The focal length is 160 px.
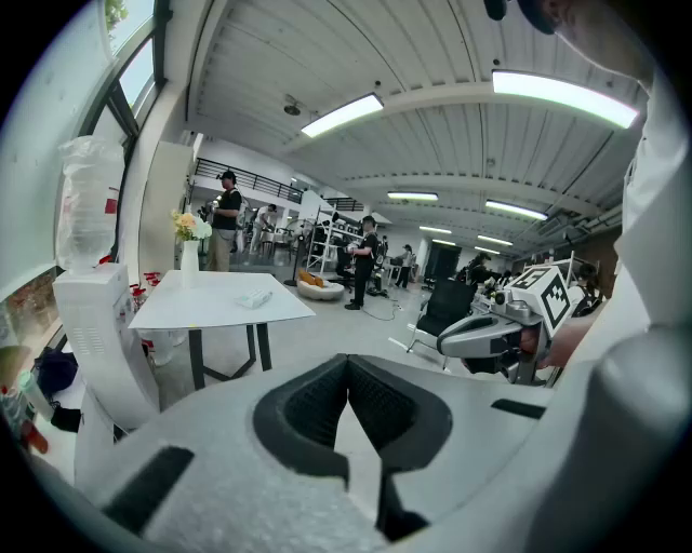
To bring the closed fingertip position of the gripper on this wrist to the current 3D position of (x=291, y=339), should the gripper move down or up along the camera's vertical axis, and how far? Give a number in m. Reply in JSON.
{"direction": "down", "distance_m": 0.668}

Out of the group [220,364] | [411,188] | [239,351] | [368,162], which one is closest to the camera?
[220,364]

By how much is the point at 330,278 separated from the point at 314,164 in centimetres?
292.5

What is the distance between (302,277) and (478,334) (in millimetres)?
3030

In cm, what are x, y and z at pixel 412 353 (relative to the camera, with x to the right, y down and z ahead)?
(85.2, 101.0, 189.4)

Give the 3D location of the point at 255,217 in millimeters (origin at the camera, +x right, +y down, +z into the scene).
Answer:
(-2749, -1763, 4448)

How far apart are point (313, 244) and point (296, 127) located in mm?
2765

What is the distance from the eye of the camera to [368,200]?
5.332 m

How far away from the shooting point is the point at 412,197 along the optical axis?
3434mm

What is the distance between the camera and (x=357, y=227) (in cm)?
481.7

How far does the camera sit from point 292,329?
6.214ft

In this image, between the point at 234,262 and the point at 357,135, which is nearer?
the point at 357,135

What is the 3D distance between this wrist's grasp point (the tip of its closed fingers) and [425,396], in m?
0.060

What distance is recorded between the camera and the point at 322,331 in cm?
204.3

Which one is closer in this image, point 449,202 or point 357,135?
point 357,135

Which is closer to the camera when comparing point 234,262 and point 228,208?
point 228,208

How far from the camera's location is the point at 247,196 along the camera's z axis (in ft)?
23.015

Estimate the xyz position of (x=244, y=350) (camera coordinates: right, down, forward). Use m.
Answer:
(-0.965, 0.719, 1.332)

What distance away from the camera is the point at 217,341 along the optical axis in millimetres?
1297

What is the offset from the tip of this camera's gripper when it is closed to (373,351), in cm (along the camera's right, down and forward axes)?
(31.9, 85.7, 171.5)

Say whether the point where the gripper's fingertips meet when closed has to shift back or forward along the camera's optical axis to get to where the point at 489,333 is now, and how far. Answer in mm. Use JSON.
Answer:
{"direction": "forward", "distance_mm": 41}

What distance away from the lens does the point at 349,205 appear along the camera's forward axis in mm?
6798

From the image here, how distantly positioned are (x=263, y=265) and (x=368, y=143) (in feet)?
11.448

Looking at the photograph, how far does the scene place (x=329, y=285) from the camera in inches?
126.28

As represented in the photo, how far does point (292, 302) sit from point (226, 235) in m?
2.126

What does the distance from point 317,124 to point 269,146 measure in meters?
1.570

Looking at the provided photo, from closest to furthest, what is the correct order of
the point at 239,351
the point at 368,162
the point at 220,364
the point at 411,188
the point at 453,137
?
the point at 220,364 < the point at 239,351 < the point at 453,137 < the point at 368,162 < the point at 411,188
